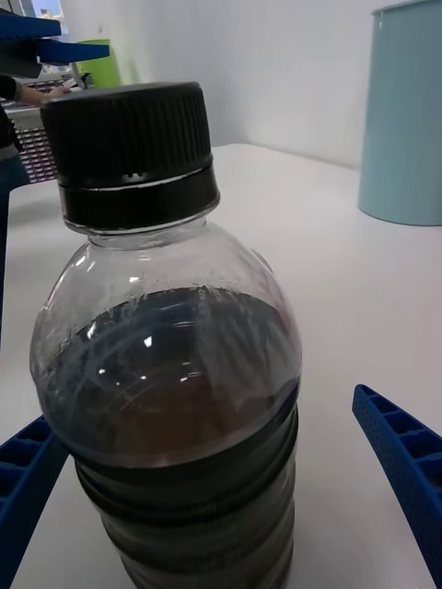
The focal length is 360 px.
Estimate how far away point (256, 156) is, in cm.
83.1
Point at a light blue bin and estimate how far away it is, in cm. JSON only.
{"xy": [402, 145], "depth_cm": 40.4}
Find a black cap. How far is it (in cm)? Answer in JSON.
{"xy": [143, 154], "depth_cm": 6.8}
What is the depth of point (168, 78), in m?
1.332
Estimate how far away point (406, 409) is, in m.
0.220
